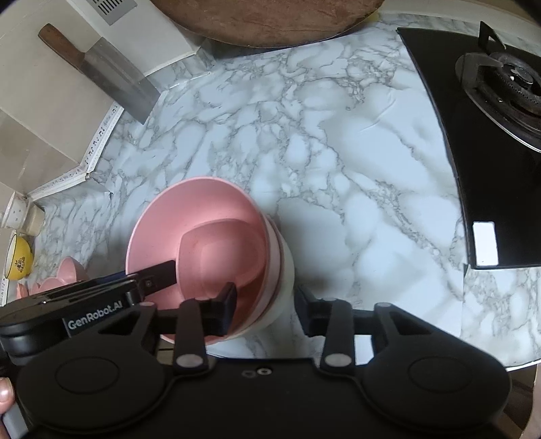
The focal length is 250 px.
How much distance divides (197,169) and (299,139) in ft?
0.449

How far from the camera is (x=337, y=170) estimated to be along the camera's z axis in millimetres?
246

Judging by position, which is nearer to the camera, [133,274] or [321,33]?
[133,274]

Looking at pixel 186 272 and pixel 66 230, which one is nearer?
pixel 186 272

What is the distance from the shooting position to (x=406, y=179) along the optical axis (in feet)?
0.707

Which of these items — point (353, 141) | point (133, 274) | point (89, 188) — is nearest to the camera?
point (133, 274)

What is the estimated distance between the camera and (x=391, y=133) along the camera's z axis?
9.36 inches

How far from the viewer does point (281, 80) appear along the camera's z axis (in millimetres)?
329

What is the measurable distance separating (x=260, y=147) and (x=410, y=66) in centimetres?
25.4

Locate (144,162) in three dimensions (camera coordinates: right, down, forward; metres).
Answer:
(-0.198, -0.108, 0.376)

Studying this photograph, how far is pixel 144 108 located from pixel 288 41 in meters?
0.305

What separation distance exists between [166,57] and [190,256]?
1.408 feet

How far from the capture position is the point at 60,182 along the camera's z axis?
39.8 centimetres

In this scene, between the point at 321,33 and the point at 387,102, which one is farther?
the point at 321,33

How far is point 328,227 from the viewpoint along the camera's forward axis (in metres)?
0.228

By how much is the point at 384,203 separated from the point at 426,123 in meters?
0.120

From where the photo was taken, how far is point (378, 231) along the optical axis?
0.209m

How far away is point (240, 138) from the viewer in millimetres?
311

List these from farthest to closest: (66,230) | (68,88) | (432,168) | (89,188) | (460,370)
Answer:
(66,230) > (89,188) > (68,88) > (432,168) > (460,370)

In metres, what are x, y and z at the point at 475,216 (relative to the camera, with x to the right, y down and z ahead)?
(0.192, -0.010, 0.170)

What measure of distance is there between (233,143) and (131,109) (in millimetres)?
265

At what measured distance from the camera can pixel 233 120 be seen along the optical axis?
33.1 cm

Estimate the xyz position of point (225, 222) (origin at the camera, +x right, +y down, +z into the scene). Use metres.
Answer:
(-0.027, -0.004, 0.178)
